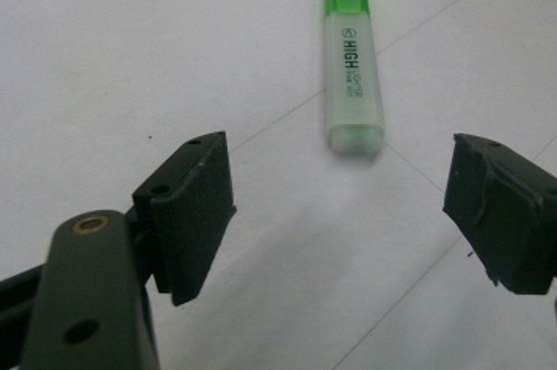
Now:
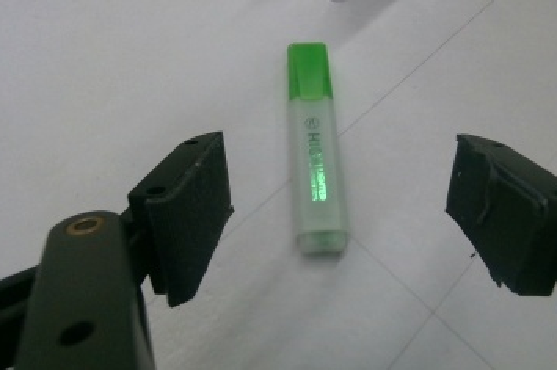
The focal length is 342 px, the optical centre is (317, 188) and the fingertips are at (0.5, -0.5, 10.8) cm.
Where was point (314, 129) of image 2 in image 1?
[351, 37]
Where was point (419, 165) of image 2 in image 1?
[459, 84]
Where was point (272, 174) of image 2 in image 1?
[304, 85]
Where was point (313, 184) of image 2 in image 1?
[348, 84]
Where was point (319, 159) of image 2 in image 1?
[355, 62]
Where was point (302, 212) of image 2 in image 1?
[334, 109]
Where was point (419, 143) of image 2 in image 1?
[459, 65]
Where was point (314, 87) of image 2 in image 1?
[352, 3]
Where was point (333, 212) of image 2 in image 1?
[369, 108]
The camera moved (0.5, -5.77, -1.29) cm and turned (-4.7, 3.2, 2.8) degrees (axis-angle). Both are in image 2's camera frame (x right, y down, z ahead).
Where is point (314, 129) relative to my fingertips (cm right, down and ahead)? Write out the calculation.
Same point in image 1: (351, 37)
Lens distortion: small
Corrected for the turn = (351, 37) rotated by (4.7, -3.2, -2.8) degrees = (324, 2)
Parallax in y = 2 − 129 = -127 px
Pixels from centre = 2 − 188 = -186 px
Depth = (focal length × move down − pixels from centre × move ahead) / parallax = (342 × (-5.77) − (-186) × (-1.29)) / (-127) = (-1973.34 − 239.94) / (-127) = -2213.28 / (-127) = 17.4 cm
Right of the camera = (x − centre x) × depth / focal length = (314 − 317) × 17.4 / 342 = -0.2 cm
Down from the camera = (y − centre y) × depth / focal length = (129 − 188) × 17.4 / 342 = -3.0 cm
From the fingertips = (right, down, depth) − fingertips = (-0.2, -3.0, 17.4) − (0.5, -0.5, 10.8) = (-0.7, -2.5, 6.6) cm
If I closed now, would that point be between the fingertips? no
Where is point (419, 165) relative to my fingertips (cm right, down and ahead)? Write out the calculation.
Same point in image 1: (459, 84)
Lens distortion: small
Corrected for the turn = (459, 84) rotated by (4.7, -3.2, -2.8) degrees = (435, 49)
Parallax in y = 49 − 165 = -116 px
Pixels from centre = 49 − 188 = -139 px
Depth = (focal length × move down − pixels from centre × move ahead) / parallax = (342 × (-5.77) − (-139) × (-1.29)) / (-116) = (-1973.34 − 179.31) / (-116) = -2152.65 / (-116) = 18.6 cm
Right of the camera = (x − centre x) × depth / focal length = (419 − 317) × 18.6 / 342 = 5.5 cm
Down from the camera = (y − centre y) × depth / focal length = (165 − 188) × 18.6 / 342 = -1.3 cm
From the fingertips = (right, down, depth) − fingertips = (5.5, -1.3, 18.6) − (0.5, -0.5, 10.8) = (5.0, -0.8, 7.8) cm
If I closed now, would that point be between the fingertips? no
